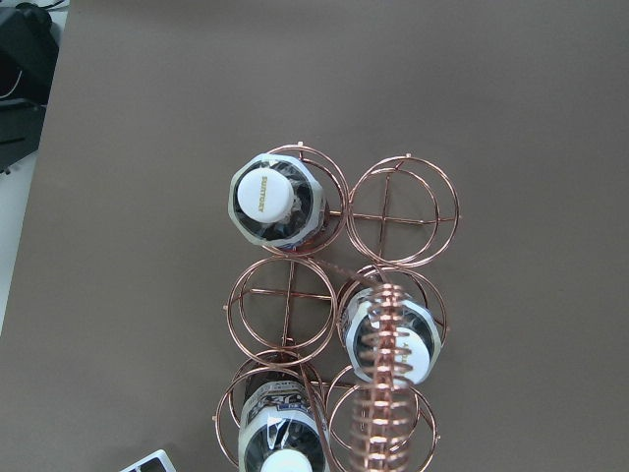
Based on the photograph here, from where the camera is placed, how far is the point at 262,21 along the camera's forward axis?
480 millimetres

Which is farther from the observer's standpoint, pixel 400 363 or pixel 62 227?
pixel 62 227

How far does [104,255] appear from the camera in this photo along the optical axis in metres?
0.49

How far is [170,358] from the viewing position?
48.4cm

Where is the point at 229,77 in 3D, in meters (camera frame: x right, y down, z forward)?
(-0.090, -0.170, 0.481)

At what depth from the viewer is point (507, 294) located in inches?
18.65

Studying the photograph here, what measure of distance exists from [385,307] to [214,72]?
1.066 ft

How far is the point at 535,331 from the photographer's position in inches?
18.61

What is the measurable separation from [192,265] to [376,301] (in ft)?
0.81

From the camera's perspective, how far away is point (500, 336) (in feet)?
1.55

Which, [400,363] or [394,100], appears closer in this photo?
[400,363]

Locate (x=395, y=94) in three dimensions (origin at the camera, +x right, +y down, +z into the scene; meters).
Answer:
(0.084, -0.150, 0.476)

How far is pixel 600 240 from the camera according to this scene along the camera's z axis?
0.47 m

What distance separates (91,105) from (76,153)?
0.05 meters

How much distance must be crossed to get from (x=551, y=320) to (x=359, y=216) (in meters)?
0.23

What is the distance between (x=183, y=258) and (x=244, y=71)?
0.21 m

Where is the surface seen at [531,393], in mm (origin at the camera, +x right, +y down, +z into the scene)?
(224, 161, 473)

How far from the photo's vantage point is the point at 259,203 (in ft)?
0.97

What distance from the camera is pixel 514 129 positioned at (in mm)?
473

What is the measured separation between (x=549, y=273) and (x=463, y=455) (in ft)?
0.69
